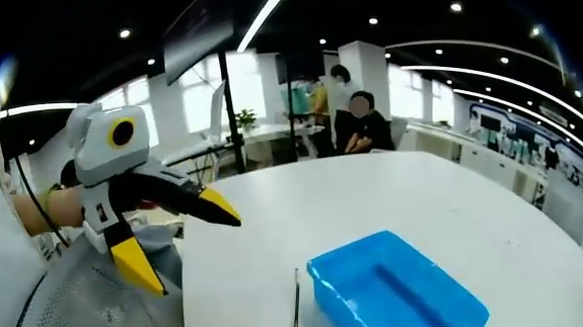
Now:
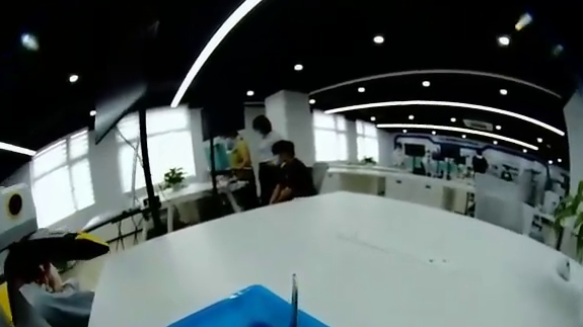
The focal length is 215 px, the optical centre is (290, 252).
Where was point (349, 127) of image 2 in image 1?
[425, 85]
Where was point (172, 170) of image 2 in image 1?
[244, 111]
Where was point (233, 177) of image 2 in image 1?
[309, 121]
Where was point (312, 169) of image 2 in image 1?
[391, 123]
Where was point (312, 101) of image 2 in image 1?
[388, 55]
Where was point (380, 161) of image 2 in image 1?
[455, 126]
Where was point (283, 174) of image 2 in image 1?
[362, 124]
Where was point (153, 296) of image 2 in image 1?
[259, 230]
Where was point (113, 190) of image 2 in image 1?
[177, 131]
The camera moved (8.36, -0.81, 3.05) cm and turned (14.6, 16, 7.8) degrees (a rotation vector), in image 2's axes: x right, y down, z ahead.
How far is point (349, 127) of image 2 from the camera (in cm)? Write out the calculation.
Match in image 1: (425, 85)
Lens distortion: too large to triangulate
Depth ≈ 516.2 cm
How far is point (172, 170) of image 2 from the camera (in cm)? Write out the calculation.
Match in image 1: (244, 111)
Lens distortion: too large to triangulate
Depth ≈ 260.2 cm
